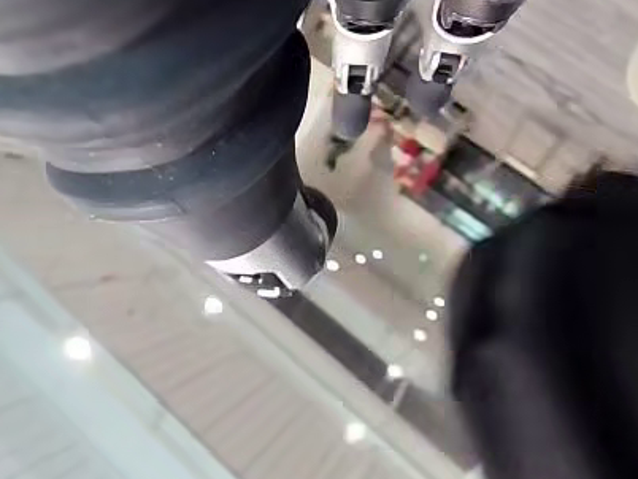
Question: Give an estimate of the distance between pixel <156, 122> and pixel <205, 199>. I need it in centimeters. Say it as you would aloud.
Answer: two centimetres

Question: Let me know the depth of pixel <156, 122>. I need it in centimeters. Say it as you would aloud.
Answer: six centimetres

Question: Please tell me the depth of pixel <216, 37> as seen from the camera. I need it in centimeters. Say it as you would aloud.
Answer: six centimetres

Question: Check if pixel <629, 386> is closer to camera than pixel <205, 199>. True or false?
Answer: false

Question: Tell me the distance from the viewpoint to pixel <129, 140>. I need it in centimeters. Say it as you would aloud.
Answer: seven centimetres

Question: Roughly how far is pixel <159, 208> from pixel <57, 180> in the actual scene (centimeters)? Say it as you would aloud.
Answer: two centimetres

